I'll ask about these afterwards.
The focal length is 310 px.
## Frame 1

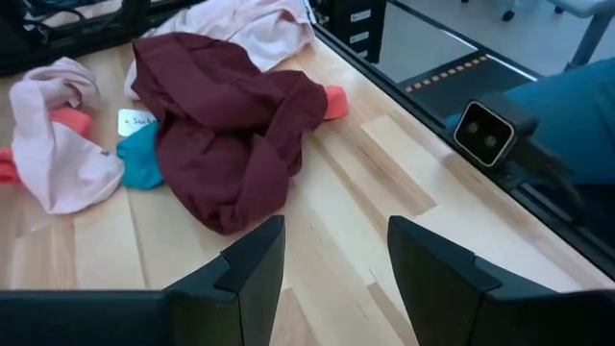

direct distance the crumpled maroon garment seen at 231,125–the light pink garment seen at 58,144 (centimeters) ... 15.0
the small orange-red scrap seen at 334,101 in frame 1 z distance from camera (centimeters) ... 30.7
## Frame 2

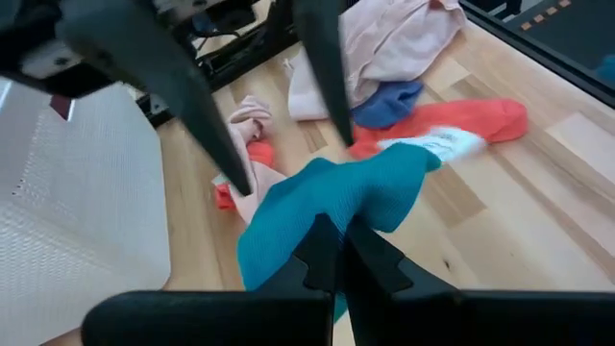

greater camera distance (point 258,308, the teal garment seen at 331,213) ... teal garment seen at 331,213
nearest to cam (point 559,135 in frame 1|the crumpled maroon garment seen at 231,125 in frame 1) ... crumpled maroon garment seen at 231,125 in frame 1
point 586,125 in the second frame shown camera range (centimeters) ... 27.1
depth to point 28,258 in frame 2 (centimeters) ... 22.1
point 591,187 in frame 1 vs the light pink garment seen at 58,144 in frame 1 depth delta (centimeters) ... 35.0
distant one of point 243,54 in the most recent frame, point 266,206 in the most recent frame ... point 243,54 in the most recent frame
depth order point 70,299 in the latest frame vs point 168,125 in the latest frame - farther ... point 168,125 in the latest frame
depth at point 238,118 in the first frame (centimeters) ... 27.3
